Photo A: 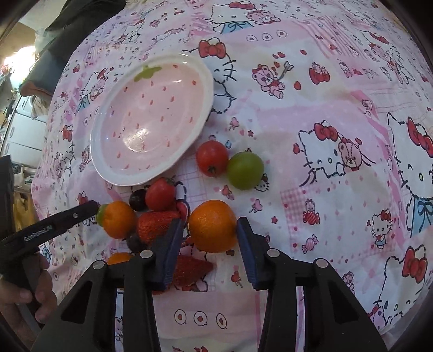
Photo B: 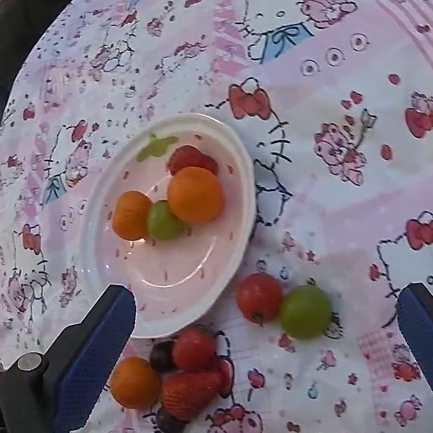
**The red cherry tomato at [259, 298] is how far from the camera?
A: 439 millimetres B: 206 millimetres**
B

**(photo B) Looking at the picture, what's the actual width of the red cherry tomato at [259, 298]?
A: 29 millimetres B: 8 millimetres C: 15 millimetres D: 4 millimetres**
A

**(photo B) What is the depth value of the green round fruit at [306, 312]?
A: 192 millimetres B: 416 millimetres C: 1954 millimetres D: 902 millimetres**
A

